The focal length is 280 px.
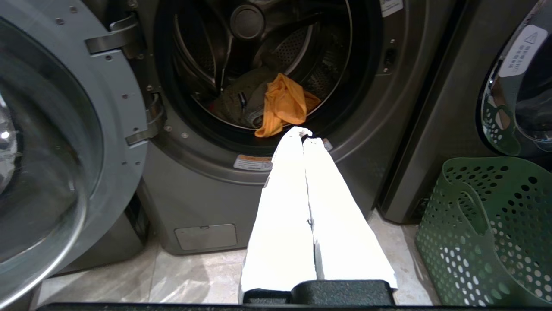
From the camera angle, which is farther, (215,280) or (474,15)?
(215,280)

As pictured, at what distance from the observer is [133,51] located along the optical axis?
43.9cm

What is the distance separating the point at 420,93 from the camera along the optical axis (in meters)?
0.678

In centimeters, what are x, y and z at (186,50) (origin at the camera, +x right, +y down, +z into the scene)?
(-30.2, -37.4, 96.7)

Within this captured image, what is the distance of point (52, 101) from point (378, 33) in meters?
0.550

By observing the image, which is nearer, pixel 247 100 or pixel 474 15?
pixel 474 15

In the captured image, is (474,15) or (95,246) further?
(95,246)

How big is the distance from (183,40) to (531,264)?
1.213 m

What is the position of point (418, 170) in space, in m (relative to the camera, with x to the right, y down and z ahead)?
(0.403, 0.029, 0.785)

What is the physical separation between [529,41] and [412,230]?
615 millimetres

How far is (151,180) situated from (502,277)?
2.406ft

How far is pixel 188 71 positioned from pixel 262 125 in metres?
0.443

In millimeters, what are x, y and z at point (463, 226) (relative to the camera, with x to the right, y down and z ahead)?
(426, 148, 626)

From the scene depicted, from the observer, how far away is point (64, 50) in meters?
0.355

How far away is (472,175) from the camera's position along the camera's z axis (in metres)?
0.779

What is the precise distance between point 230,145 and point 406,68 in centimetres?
41.0

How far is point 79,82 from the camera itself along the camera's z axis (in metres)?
0.381

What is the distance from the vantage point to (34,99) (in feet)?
1.180

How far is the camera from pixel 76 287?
79.8 centimetres

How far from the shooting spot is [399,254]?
34.62 inches

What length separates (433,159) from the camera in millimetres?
749
